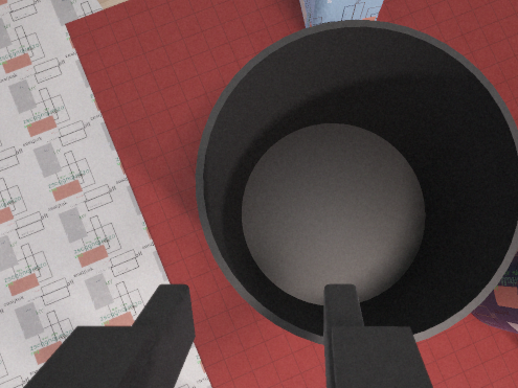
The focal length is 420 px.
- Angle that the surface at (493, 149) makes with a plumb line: 1 degree
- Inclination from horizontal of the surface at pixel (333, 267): 0 degrees
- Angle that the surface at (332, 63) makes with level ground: 89 degrees
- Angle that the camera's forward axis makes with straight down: 11 degrees
